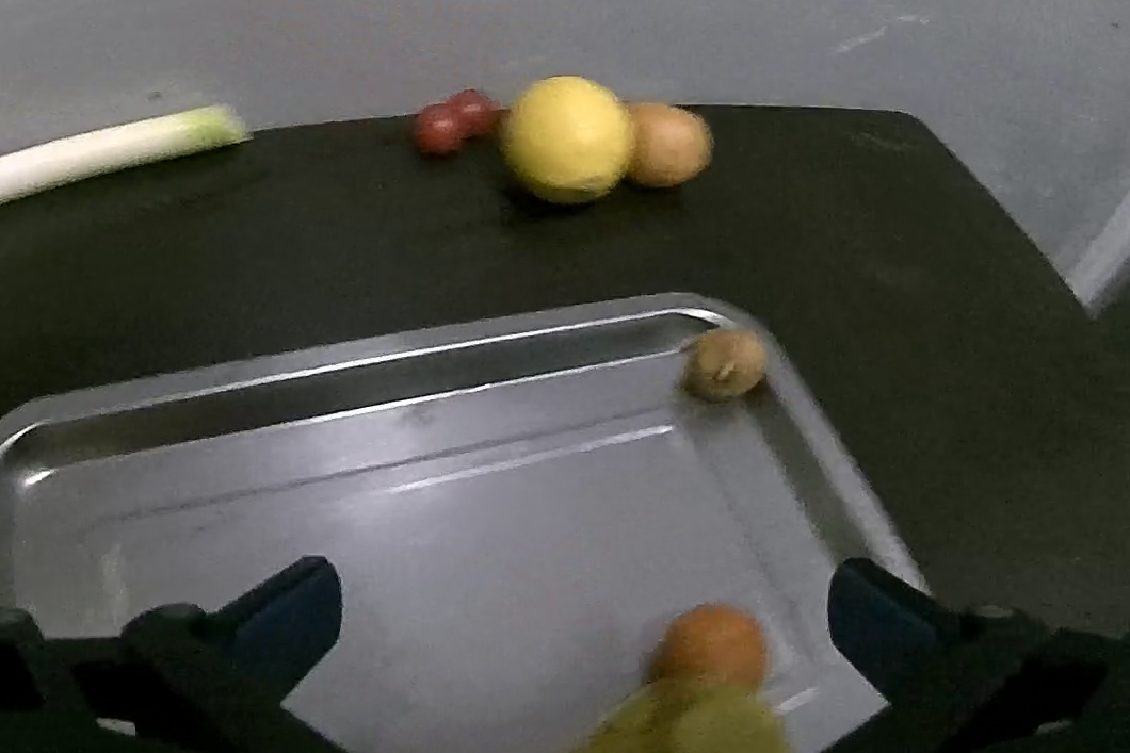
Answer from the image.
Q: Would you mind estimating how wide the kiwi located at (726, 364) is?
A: Something like 3.0 centimeters.
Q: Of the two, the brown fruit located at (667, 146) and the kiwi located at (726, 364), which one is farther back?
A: The brown fruit is farther.
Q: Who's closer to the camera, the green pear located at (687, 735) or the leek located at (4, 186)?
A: The green pear is nearer the lens.
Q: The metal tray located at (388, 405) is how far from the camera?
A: I'd estimate 25.5 centimeters.
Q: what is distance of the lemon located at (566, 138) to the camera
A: It's roughly 31.0 centimeters from the lens.
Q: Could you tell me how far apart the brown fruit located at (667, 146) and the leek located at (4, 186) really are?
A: I'd say 29.4 centimeters.
